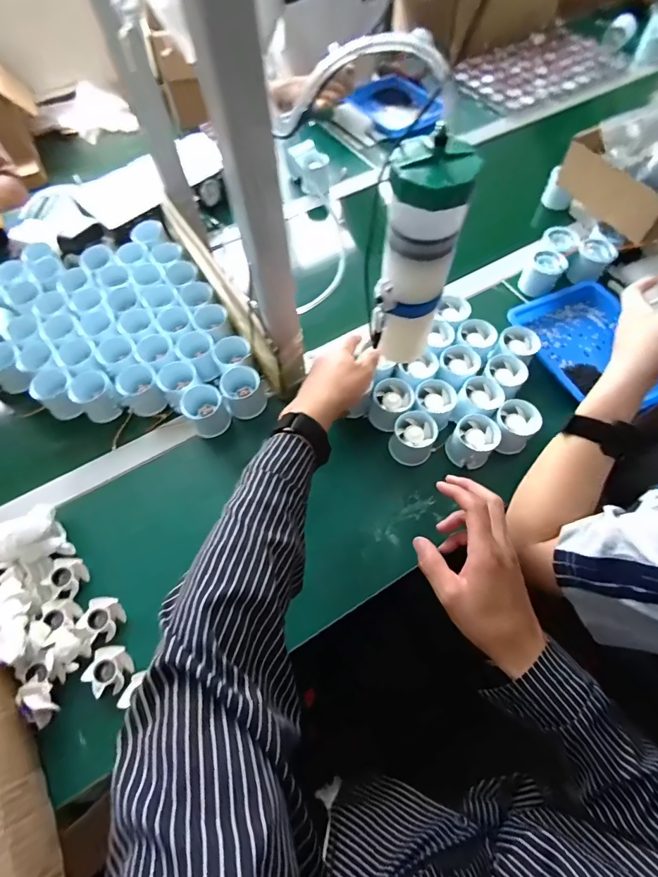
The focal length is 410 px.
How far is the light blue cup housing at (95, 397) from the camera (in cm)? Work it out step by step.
Edge pixels: (79, 373), (114, 420)
Physical span ≈ 8.2 cm
Span in pixels = √((114 − 79)² + (420 − 373)²) = 59 px
Distance from the camera = focal length × physical span ÷ span in pixels = 410 × 8.2 ÷ 59 = 57.0 cm
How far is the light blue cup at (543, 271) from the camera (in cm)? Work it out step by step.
Edge pixels: (557, 252), (526, 297)
Physical span ≈ 8.6 cm
Span in pixels = √((557 − 526)² + (297 − 252)²) = 55 px
Distance from the camera = focal length × physical span ÷ span in pixels = 410 × 8.6 ÷ 55 = 64.1 cm
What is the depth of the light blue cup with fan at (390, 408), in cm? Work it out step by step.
Edge pixels: (406, 383), (372, 426)
Physical span ≈ 7.2 cm
Span in pixels = √((406 − 372)² + (426 − 383)²) = 55 px
Distance from the camera = focal length × physical span ÷ span in pixels = 410 × 7.2 ÷ 55 = 53.7 cm
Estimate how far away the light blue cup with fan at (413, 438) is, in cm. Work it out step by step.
Edge pixels: (412, 410), (412, 467)
Physical span ≈ 7.3 cm
Span in pixels = 467 − 410 = 57 px
Distance from the camera = focal length × physical span ÷ span in pixels = 410 × 7.3 ÷ 57 = 52.5 cm
